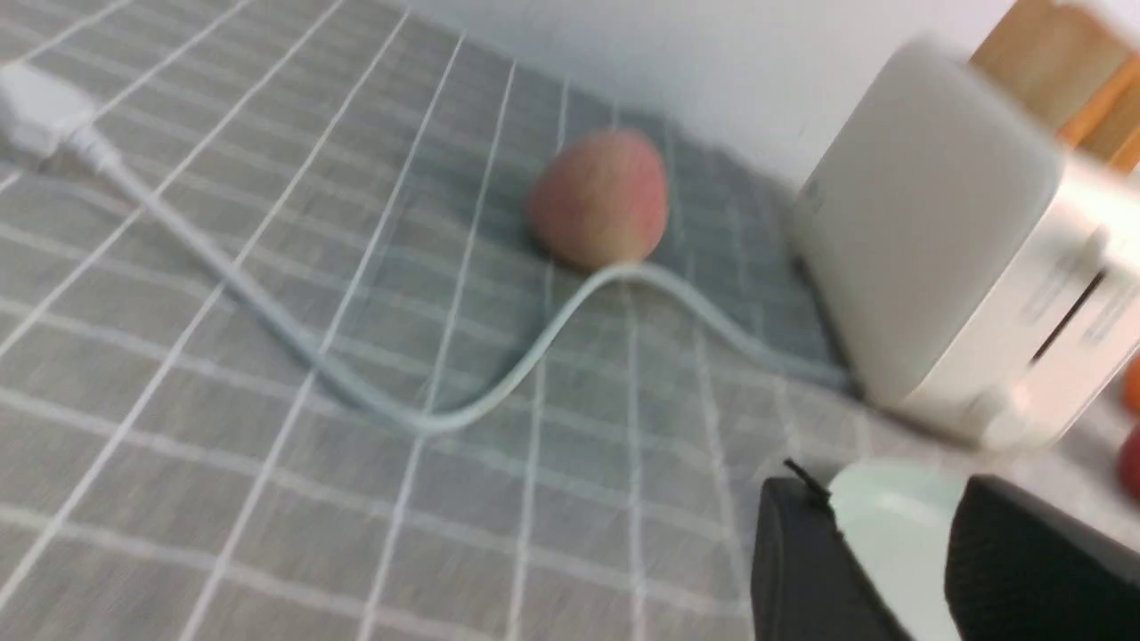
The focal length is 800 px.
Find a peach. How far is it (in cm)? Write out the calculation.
Pixel: (599, 200)
Endpoints: (527, 214), (668, 186)
Size in the image = sqrt((668 - 527)^2 + (214 - 186)^2) = 144 px
True size: about 8.1 cm
Depth = focal length * true size / size in the image = 800 * 8.1 / 144 = 45.0 cm
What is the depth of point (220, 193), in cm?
36.2
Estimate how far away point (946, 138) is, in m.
0.48
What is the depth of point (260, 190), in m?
0.38
